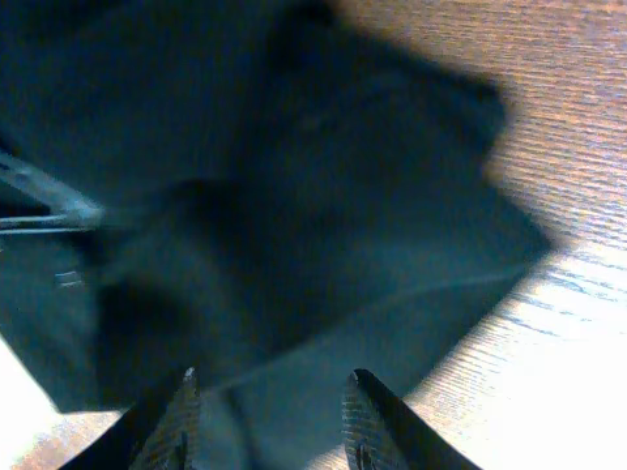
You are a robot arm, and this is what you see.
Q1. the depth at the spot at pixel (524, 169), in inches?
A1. 6.0 inches

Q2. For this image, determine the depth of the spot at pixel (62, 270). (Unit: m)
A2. 0.222 metres

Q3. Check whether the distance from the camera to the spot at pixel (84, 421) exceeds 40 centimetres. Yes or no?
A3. no

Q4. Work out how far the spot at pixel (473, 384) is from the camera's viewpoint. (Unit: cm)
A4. 17.5 centimetres

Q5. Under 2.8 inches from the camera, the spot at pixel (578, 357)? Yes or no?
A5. no

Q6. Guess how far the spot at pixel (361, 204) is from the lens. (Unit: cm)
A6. 17.1 centimetres

